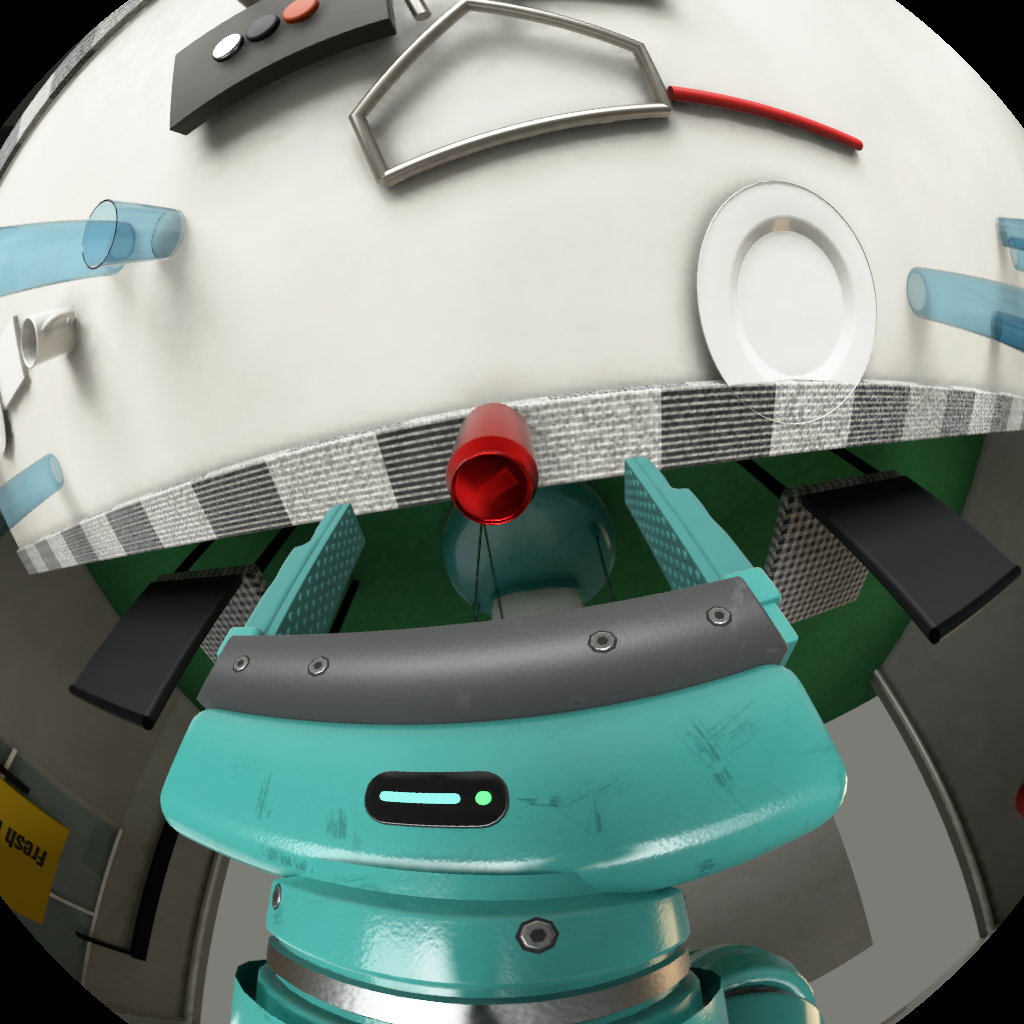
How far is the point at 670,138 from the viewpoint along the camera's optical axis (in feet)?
0.69

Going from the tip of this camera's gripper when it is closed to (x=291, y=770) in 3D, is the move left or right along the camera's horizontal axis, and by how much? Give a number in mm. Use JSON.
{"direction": "left", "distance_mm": 23}

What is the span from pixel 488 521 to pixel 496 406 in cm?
10.9

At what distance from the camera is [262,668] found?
60 millimetres

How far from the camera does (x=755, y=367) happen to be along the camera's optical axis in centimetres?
30.9

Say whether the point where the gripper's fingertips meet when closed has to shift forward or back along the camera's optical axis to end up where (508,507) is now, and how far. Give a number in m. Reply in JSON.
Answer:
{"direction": "forward", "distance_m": 0.114}

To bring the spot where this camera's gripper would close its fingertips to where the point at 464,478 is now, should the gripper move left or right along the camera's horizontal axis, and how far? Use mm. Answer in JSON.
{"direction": "left", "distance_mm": 21}

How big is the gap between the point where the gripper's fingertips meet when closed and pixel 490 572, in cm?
101.2

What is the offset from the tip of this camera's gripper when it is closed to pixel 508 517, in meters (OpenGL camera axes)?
(0.008, -0.008, -0.118)

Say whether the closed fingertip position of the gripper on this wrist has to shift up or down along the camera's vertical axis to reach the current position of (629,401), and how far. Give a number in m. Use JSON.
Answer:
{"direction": "up", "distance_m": 0.095}

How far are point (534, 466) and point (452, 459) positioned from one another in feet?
0.18

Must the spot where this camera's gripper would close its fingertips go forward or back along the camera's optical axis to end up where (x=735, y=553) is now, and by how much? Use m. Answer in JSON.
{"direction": "back", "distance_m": 0.066}

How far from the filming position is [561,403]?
328 millimetres

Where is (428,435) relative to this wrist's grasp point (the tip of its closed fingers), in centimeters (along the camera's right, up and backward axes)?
(-6.6, 6.6, -18.8)

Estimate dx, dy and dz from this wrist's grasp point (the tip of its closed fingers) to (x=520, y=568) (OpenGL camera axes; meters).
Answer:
(0.035, -0.172, -0.988)

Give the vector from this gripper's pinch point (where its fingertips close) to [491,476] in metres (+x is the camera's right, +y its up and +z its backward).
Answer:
(-0.003, 0.019, -0.101)

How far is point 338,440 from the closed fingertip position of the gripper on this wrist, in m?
0.25

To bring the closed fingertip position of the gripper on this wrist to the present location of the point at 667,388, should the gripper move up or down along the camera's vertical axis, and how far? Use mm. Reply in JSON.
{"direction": "up", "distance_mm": 109}

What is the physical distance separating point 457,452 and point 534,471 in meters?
0.05

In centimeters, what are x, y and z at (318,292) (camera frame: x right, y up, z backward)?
(-17.7, 20.1, -28.2)
